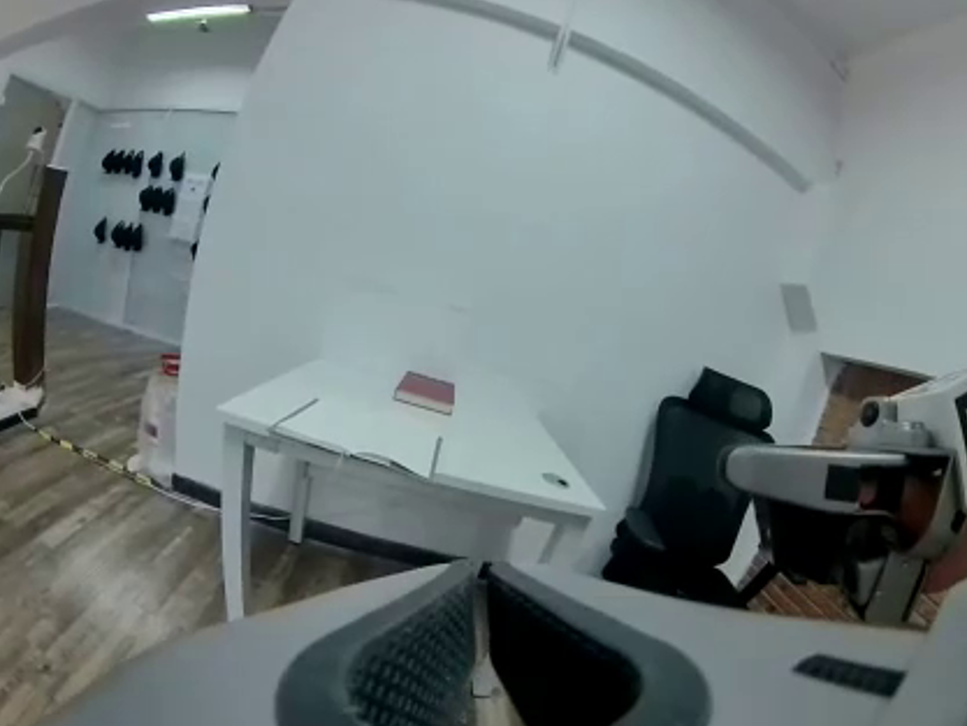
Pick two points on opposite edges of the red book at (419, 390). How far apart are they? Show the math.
True size ≈ 16.7 cm
Edges: (398, 384), (454, 400)
Size in the image = √((454 - 398)² + (400 - 384)²) = 58 px
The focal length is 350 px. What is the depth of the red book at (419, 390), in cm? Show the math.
Distance from the camera = focal length × true size / size in the image = 350 × 16.7 / 58 = 100.8 cm
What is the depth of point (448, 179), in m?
1.020
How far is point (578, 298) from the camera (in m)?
1.148
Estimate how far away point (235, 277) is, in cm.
103.8
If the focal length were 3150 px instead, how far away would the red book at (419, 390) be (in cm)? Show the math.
Distance from the camera = focal length × true size / size in the image = 3150 × 16.7 / 58 = 907.0 cm
